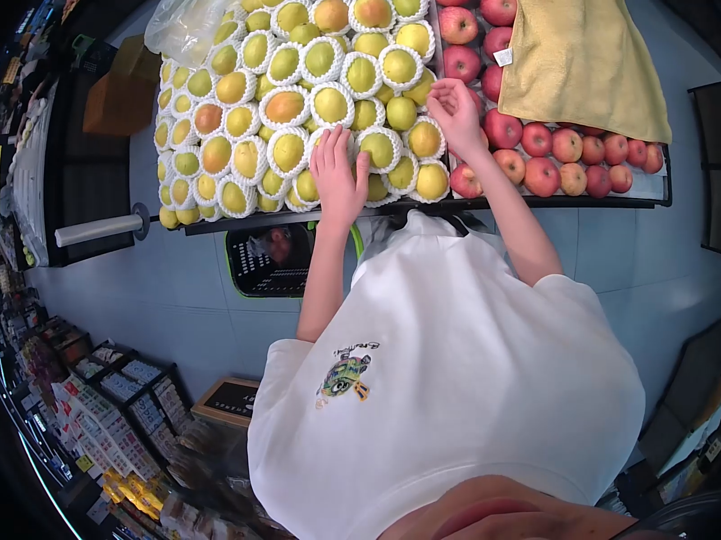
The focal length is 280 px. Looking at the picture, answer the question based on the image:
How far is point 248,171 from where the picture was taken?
494 mm

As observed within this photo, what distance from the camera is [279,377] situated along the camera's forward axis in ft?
1.104

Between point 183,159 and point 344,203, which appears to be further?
point 183,159

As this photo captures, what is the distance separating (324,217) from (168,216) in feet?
1.614

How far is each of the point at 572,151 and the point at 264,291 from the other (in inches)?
54.21

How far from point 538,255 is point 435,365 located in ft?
0.869

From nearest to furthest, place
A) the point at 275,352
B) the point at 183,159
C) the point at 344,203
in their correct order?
the point at 275,352 < the point at 344,203 < the point at 183,159

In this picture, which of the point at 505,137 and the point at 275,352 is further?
the point at 505,137

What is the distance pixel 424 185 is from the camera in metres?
0.504

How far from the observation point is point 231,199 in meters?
0.529

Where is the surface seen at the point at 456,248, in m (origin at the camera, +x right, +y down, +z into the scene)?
(0.145, -0.031, 0.399)

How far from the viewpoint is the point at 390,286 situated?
1.226ft

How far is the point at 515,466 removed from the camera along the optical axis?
0.482 ft

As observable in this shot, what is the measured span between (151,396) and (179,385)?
34.5cm

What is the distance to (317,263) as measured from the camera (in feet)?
1.535

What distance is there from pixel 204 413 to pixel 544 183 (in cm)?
209.2

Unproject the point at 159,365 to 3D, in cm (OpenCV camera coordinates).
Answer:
(-189.0, 92.5, 199.3)

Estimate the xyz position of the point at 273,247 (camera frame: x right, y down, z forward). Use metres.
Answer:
(-0.491, -0.122, 1.515)

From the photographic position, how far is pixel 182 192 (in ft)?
1.787

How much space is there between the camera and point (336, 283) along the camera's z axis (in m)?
0.462

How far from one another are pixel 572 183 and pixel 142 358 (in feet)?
11.029

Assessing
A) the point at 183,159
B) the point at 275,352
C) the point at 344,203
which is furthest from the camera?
the point at 183,159
